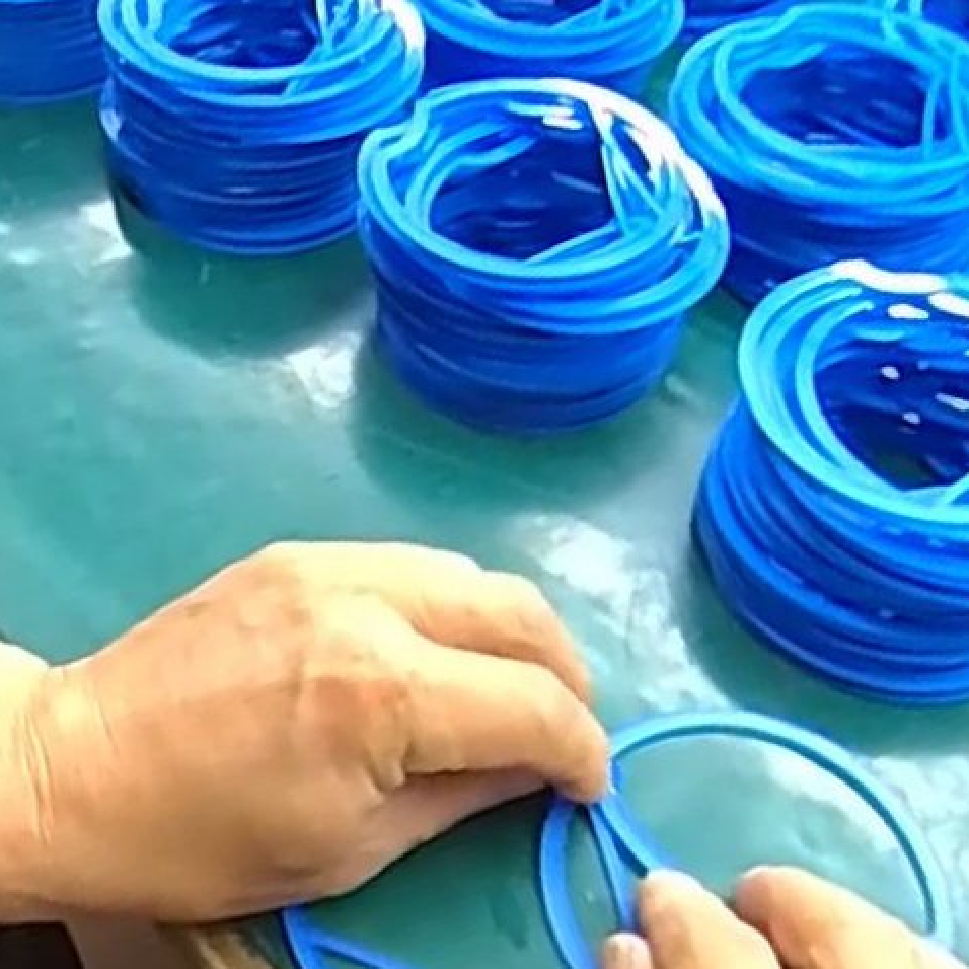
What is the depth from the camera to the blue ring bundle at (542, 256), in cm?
45.6
